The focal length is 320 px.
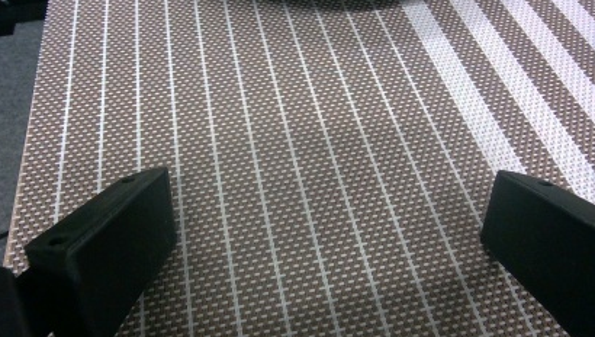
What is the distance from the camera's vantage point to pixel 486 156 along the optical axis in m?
0.107

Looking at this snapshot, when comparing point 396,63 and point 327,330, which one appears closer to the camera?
point 327,330

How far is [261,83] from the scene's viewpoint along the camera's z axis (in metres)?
0.120

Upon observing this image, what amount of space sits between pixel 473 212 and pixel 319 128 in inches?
2.23

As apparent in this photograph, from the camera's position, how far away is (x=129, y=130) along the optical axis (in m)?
0.111

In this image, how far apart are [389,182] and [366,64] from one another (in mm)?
51

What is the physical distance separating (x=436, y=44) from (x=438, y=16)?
1.7cm

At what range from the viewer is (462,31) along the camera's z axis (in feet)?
0.435

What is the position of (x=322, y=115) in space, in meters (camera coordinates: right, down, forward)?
(0.009, -0.019, 0.114)

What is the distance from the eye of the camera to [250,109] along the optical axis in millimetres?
115

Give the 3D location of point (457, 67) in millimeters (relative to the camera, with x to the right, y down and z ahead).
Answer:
(63, -40, 124)

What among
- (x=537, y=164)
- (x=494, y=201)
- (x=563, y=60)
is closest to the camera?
(x=494, y=201)

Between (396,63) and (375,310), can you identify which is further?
(396,63)

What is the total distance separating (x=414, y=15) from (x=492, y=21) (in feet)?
0.111

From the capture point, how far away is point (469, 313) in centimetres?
8.5

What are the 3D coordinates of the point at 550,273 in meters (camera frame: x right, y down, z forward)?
(0.053, 0.022, 0.065)

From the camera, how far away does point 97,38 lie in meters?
0.130

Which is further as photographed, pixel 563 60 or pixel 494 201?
pixel 563 60

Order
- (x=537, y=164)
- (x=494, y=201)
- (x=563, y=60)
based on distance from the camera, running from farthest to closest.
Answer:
(x=563, y=60), (x=537, y=164), (x=494, y=201)

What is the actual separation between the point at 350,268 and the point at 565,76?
0.377ft

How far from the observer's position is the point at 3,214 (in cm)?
76.4

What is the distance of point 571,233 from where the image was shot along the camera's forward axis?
0.199ft

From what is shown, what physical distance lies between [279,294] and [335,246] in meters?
0.021
